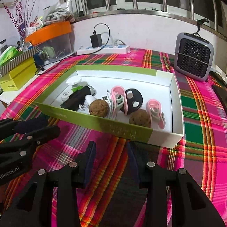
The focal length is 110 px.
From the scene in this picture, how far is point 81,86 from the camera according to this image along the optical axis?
0.697 ft

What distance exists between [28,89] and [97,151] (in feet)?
1.16

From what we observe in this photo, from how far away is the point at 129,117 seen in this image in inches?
6.46

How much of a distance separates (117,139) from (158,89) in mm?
141

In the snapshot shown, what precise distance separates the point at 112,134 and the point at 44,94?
0.16m

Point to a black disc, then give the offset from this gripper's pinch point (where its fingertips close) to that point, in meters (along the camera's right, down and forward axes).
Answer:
(134, 101), offset (0.034, -0.059, 0.033)

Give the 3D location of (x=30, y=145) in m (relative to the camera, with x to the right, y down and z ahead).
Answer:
(-0.087, 0.032, 0.085)

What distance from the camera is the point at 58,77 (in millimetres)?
305

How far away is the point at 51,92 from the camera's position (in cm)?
20.0

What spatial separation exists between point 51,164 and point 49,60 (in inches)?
21.87

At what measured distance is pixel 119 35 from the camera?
1.455 ft

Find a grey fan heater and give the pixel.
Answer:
[193,56]

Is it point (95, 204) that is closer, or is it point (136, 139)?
point (95, 204)

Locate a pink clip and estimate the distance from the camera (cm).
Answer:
(119,97), 16.0 cm

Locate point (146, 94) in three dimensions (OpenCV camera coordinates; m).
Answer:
(0.064, -0.037, 0.200)

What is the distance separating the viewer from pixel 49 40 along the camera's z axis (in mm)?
375

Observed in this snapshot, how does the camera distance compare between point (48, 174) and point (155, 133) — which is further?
point (155, 133)

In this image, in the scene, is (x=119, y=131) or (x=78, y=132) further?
(x=78, y=132)

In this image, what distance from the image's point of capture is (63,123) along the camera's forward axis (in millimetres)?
170

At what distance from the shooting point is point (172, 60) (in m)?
0.35
